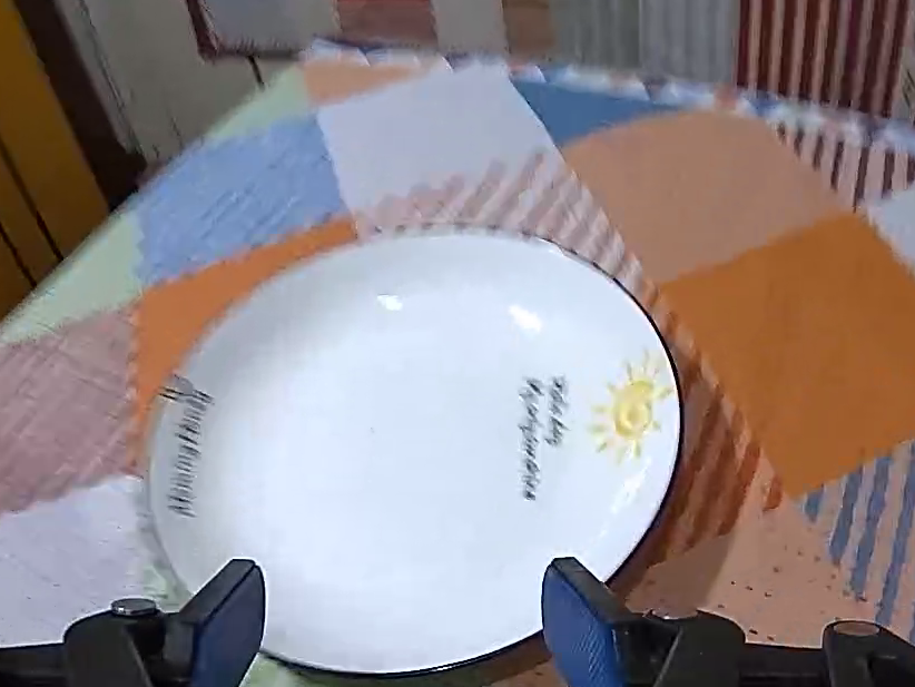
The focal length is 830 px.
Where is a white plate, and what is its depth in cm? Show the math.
Location: (413, 420)
Endpoints: (148, 482), (679, 423)
Size in the image = √((679 - 148)² + (482 - 423)²) = 534 px
True size ≈ 19.8 cm
Depth = focal length · true size / size in the image = 830 · 19.8 / 534 = 30.8 cm
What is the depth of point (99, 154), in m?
0.63
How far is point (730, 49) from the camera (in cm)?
109.3
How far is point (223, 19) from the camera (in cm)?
152.6
